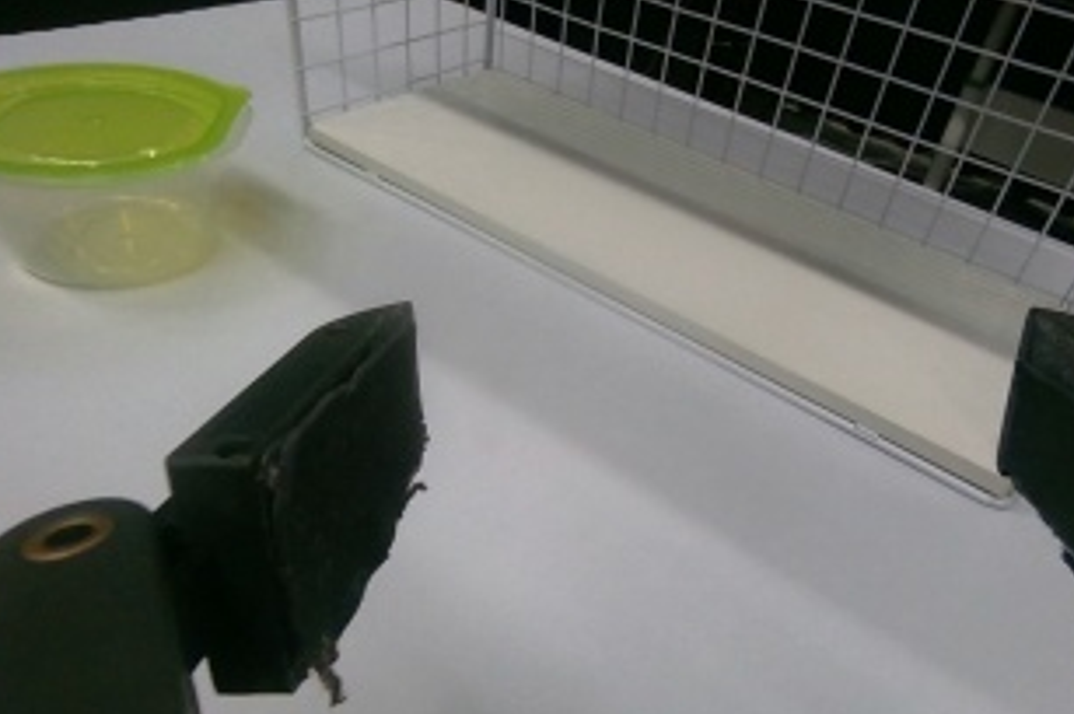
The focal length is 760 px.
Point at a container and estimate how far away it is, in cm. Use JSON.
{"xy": [89, 148], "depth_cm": 27.9}
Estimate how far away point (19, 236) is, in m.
0.286
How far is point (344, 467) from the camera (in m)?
0.077
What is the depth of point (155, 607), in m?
0.053
